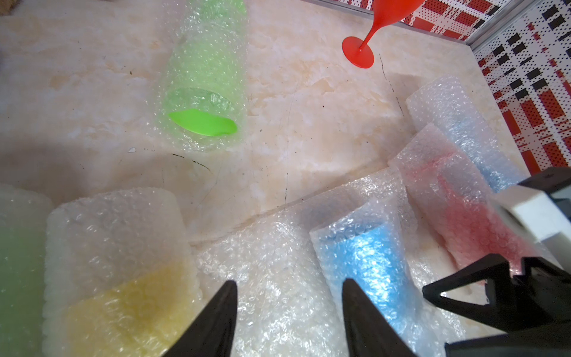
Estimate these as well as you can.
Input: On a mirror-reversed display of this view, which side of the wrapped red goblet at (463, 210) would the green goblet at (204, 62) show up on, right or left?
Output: right
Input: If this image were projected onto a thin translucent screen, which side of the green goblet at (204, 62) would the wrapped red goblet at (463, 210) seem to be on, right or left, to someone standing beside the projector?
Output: right
